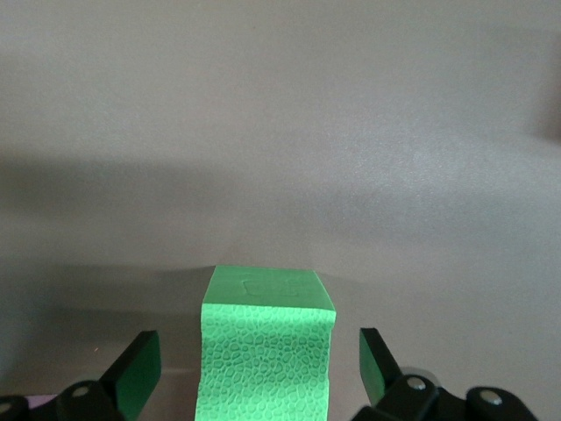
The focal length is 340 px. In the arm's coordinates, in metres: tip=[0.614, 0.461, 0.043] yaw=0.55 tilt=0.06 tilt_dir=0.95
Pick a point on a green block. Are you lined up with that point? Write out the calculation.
Green block: at (267, 319)
Going straight down, the gripper lands at: (260, 335)
Offset right in the picture: about 0.004 m
Offset up in the picture: about 0.016 m
Picture right, in the arm's axes = (cos(yaw), sin(yaw)) = (cos(0.55), sin(0.55)) = (0.853, 0.523)
Picture up, in the arm's axes = (-sin(yaw), cos(yaw)) = (-0.523, 0.853)
Move = offset right * picture right + offset up * picture up = 0.004 * (0.853, 0.523) + 0.016 * (-0.523, 0.853) = (-0.005, 0.016) m
Goal = tip + move = (0.614, 0.461) + (-0.005, 0.016) = (0.609, 0.477) m
Length of the move = sqrt((-0.005)^2 + 0.016^2) = 0.017 m
Lined up (within 0.02 m)? 0.017 < 0.02, so yes
